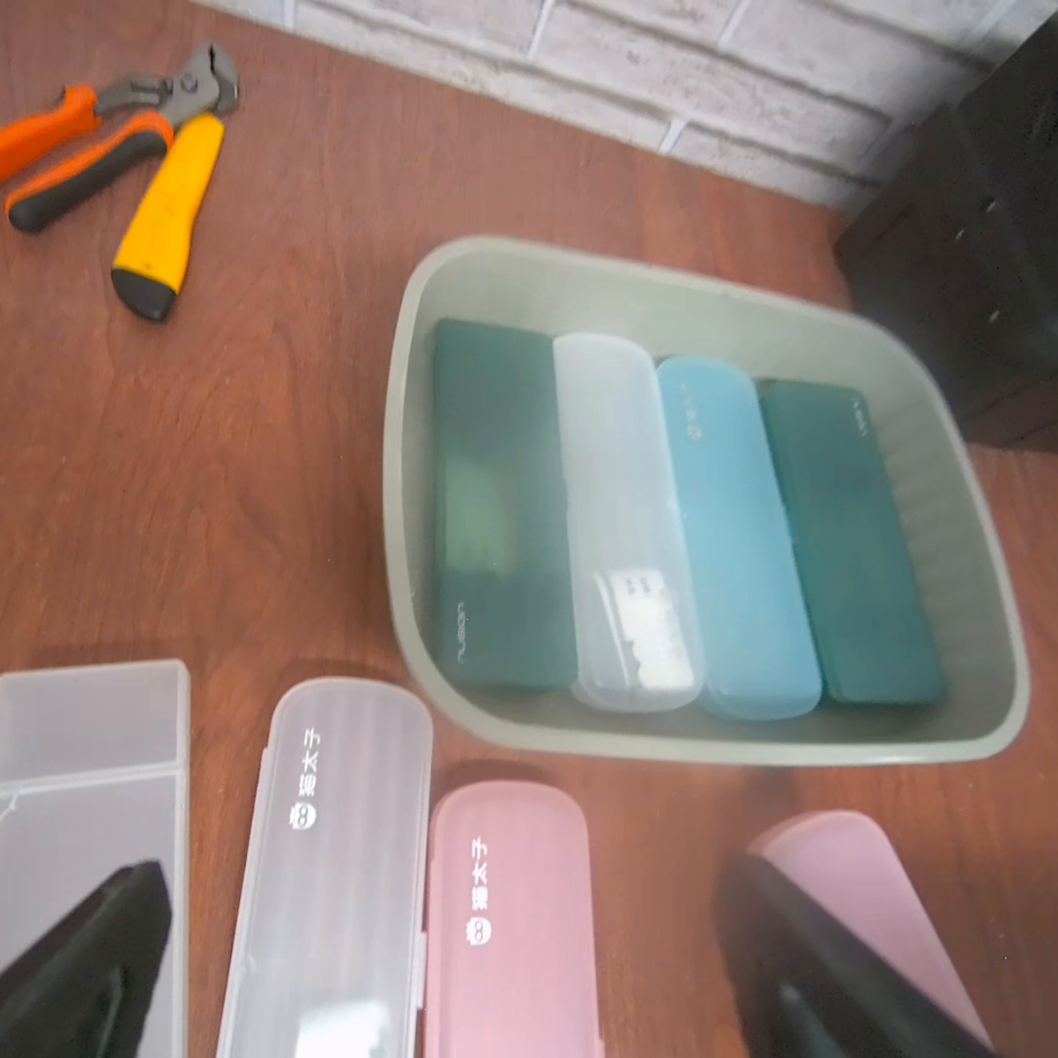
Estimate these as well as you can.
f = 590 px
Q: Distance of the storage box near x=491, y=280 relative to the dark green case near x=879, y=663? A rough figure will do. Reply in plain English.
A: Straight line: 30 centimeters.
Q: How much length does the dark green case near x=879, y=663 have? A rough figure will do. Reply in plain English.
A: About 19 centimeters, I think.
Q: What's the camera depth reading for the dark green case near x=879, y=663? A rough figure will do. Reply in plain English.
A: Somewhere near 33 centimeters.
